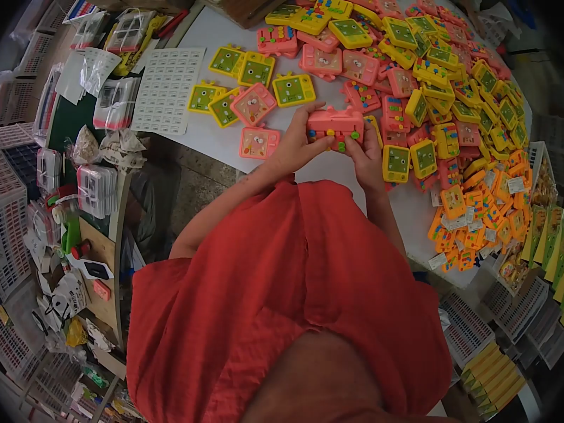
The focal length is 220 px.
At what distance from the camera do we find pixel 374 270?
0.222 meters

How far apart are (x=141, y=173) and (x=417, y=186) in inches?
48.24

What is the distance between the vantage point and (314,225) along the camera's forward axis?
0.255 metres

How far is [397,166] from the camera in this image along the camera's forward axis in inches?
21.32

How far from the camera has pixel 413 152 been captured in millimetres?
512

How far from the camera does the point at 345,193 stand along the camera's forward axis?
32.5 cm

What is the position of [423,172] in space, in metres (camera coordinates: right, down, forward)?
(0.420, -0.118, 0.536)

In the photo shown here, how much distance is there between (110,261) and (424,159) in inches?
47.89

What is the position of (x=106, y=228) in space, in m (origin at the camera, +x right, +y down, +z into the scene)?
(-0.703, 0.062, 0.657)

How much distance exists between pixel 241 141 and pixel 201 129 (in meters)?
0.134

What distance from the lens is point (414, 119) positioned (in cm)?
47.0

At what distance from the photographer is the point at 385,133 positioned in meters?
0.541

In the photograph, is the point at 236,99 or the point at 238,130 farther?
the point at 238,130

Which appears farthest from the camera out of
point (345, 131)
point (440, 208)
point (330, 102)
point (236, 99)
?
point (440, 208)

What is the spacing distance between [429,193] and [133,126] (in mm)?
1013

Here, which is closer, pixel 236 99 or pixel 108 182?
pixel 236 99

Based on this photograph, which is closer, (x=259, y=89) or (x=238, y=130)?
(x=259, y=89)

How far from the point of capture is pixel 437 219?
23.44 inches

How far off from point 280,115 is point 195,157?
88.6cm

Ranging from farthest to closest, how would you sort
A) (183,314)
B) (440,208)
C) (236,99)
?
1. (440,208)
2. (236,99)
3. (183,314)

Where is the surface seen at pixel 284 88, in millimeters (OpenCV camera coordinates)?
(8, -330, 512)

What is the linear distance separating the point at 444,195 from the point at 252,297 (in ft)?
2.282

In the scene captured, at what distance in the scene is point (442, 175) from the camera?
54.9 cm
